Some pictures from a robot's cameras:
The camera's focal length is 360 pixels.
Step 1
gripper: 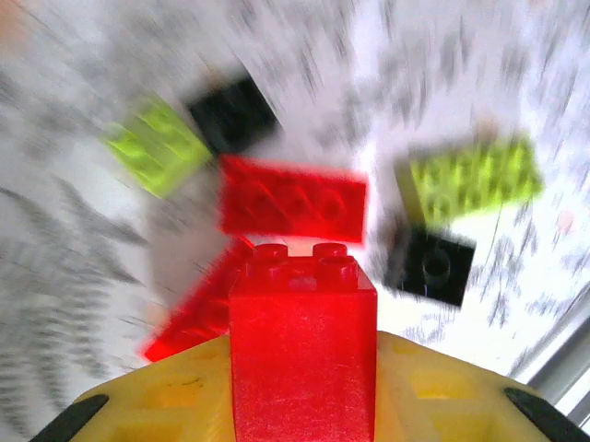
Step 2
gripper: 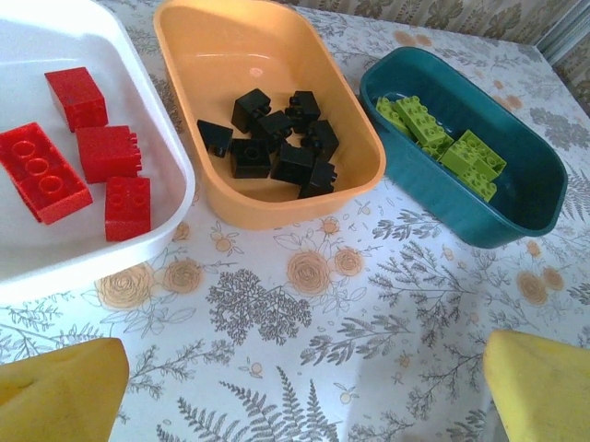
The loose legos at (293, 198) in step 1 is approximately 3.1 centimetres in width.
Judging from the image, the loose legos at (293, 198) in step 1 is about 6.4 centimetres long.
